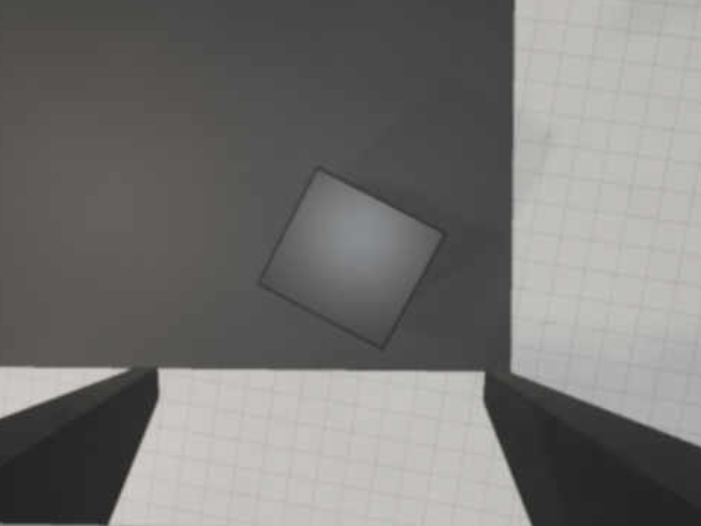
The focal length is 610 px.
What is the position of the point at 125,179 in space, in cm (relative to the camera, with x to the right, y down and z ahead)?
(-10.9, -4.1, 29.0)

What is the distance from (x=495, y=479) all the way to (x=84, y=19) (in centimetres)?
29.5

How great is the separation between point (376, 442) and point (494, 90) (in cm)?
17.4

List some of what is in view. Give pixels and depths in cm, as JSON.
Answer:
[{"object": "block", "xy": [351, 258], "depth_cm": 22.4}]

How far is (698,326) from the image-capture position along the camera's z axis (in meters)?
0.291

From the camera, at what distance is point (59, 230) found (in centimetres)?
29.3

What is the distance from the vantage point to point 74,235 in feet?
0.960

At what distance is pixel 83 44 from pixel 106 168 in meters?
0.060

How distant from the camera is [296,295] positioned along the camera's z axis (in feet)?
0.740

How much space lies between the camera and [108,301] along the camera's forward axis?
0.965 feet

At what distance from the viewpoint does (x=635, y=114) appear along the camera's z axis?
0.937 ft

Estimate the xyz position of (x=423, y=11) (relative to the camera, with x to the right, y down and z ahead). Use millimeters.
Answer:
(33, -115, 283)

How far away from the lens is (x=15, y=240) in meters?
0.293

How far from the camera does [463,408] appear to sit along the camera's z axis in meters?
0.295
